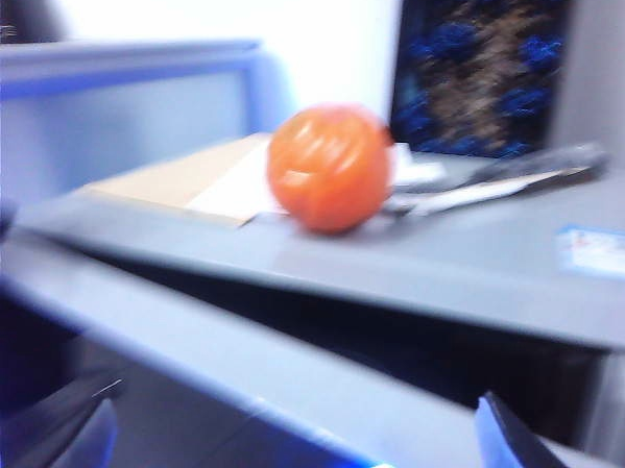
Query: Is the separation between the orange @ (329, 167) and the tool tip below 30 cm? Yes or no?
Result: Yes
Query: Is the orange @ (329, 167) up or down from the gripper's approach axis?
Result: Down
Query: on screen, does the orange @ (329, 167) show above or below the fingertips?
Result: Above
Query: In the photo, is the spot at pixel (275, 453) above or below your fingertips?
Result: Below
